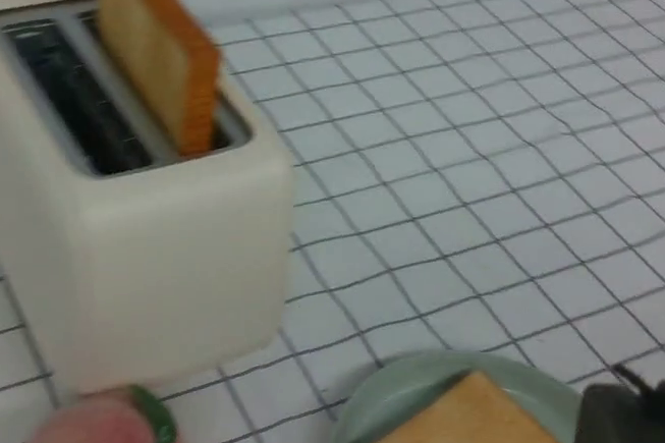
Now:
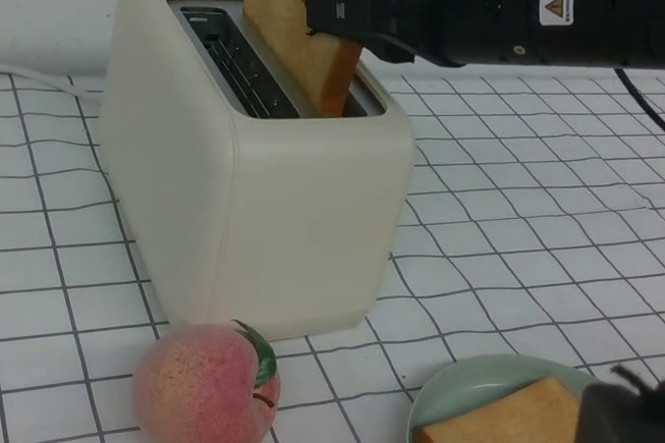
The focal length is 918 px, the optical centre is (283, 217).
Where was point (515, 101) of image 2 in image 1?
[417, 21]
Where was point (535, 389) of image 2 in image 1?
[461, 389]
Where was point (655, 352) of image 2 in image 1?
[584, 312]
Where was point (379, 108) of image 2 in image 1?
[246, 132]
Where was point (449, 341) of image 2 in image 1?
[369, 339]
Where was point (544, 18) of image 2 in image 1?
moved
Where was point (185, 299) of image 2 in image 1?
[68, 368]
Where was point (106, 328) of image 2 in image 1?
out of view
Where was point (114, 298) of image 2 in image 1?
out of view
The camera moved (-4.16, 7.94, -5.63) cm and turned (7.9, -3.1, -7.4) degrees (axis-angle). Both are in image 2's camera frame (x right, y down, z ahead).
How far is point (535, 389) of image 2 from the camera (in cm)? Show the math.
In image 1: (461, 389)
Lens distortion: small
With the camera's turn undone = (461, 389) rotated by (-7.9, 3.1, 7.4) degrees = (488, 553)
Shift in y = 553 − 389 = 164 px
Pixels from centre = 553 − 217 = 336 px
Depth = (focal length × move down − pixels from centre × move ahead) / shift = (918 × 7.94 − 336 × (-5.63)) / 164 = (7288.92 − (-1891.68)) / 164 = 9180.6 / 164 = 56.0 cm
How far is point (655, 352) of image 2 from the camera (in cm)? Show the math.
In image 1: (584, 312)
Lens distortion: small
With the camera's turn undone = (584, 312) rotated by (-7.9, 3.1, 7.4) degrees = (625, 489)
Shift in y = 489 − 352 = 137 px
Pixels from centre = 489 − 217 = 272 px
Depth = (focal length × move down − pixels from centre × move ahead) / shift = (918 × 7.94 − 272 × (-5.63)) / 137 = (7288.92 − (-1531.36)) / 137 = 8820.28 / 137 = 64.4 cm
